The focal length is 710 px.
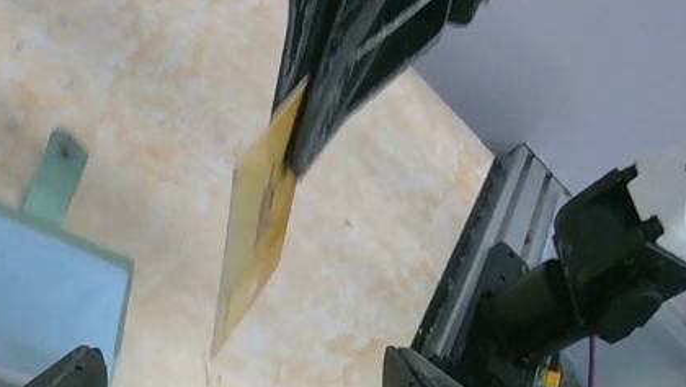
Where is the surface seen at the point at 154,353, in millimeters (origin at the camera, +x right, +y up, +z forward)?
(-95, -80, 339)

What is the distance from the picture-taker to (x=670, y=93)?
0.764 metres

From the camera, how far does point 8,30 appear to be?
0.397 metres

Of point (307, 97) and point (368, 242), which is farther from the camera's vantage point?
point (368, 242)

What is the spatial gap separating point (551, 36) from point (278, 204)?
62.0 cm

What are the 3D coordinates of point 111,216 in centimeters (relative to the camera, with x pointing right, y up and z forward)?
(-12.6, -1.2, 37.1)

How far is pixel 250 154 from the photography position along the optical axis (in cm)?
20.1

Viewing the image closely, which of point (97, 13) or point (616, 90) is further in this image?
point (616, 90)

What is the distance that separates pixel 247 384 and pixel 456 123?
0.446 m

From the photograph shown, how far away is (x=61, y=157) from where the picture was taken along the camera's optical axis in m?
0.331

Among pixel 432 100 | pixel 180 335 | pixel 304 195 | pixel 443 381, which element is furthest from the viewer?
pixel 432 100

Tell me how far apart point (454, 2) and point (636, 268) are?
284 mm

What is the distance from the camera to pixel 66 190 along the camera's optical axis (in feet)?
1.123

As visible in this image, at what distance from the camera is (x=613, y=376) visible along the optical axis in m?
0.656

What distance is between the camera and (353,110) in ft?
0.770

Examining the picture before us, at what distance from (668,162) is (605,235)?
2.23 inches

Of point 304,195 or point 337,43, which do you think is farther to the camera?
point 304,195

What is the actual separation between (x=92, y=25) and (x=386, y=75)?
281 mm

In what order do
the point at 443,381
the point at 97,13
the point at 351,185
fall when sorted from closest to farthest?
1. the point at 443,381
2. the point at 97,13
3. the point at 351,185

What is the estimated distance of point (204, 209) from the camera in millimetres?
425

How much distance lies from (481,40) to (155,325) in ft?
1.828

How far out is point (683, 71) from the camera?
0.752 meters

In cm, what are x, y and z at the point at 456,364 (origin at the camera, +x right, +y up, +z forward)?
(7.7, -12.0, 49.7)
